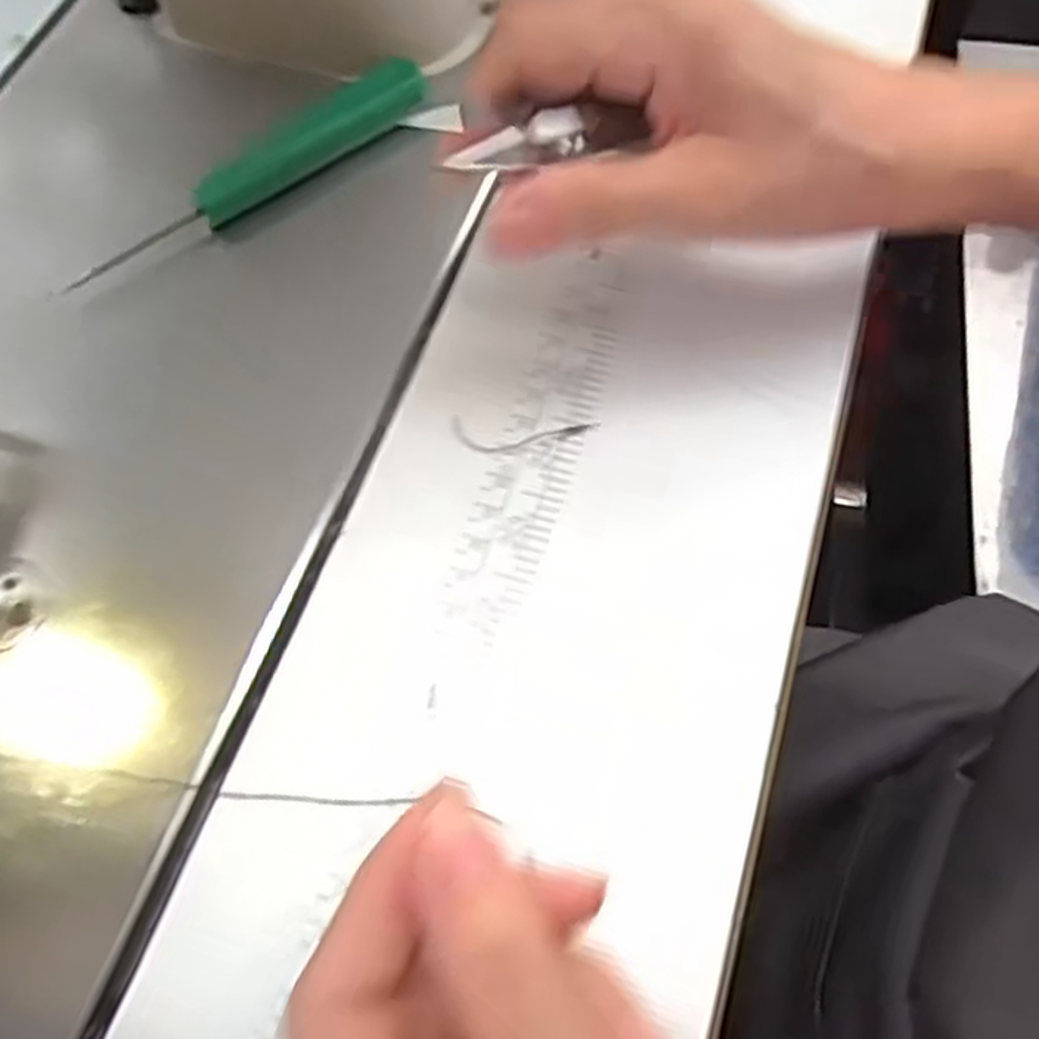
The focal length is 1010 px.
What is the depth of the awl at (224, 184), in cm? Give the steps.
Opposite edges: (63, 289), (421, 76)
Actual size: about 13.1 cm
Size in the image = sqrt((421 - 63)^2 + (289 - 76)^2) = 417 px
Depth = focal length * actual size / size in the image = 1010 * 13.1 / 417 = 31.7 cm
